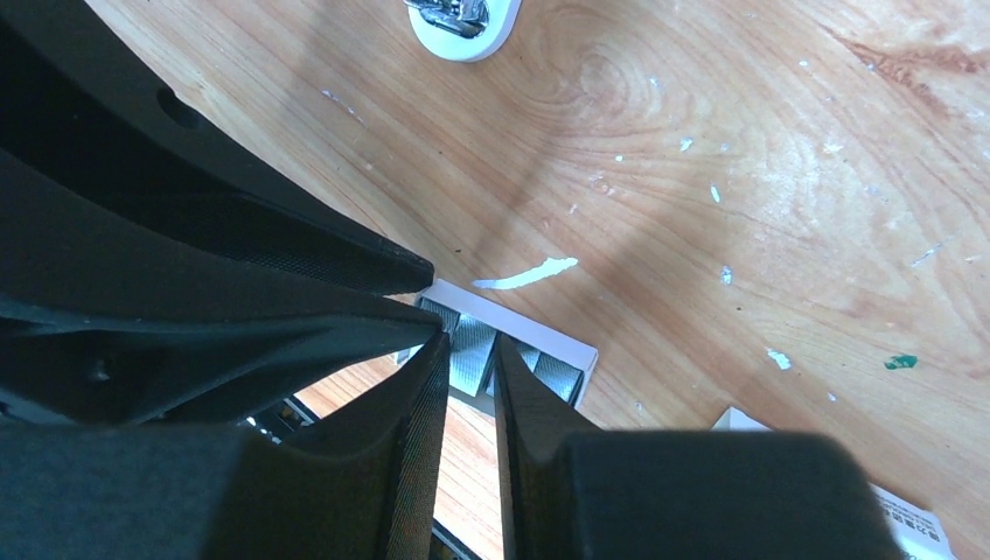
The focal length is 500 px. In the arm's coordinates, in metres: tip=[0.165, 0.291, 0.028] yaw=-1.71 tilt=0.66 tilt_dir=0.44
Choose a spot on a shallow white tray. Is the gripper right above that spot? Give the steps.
Shallow white tray: at (523, 323)
Spot straight below the gripper: (476, 337)
Error right in the picture ≈ 0.012 m
Error up in the picture ≈ 0.005 m
Picture right, in the arm's axes = (cos(yaw), sin(yaw)) = (cos(-1.71), sin(-1.71)) = (-0.139, -0.990)
Picture up, in the arm's axes = (-sin(yaw), cos(yaw)) = (0.990, -0.139)
Move = error right * picture right + error up * picture up = 0.012 * (-0.139, -0.990) + 0.005 * (0.990, -0.139) = (0.003, -0.013) m
Target = tip + move = (0.165, 0.291) + (0.003, -0.013) = (0.168, 0.278) m
Length of the move = sqrt(0.003^2 + (-0.013)^2) = 0.013 m
Lined up (within 0.02 m)? 0.013 < 0.02, so yes
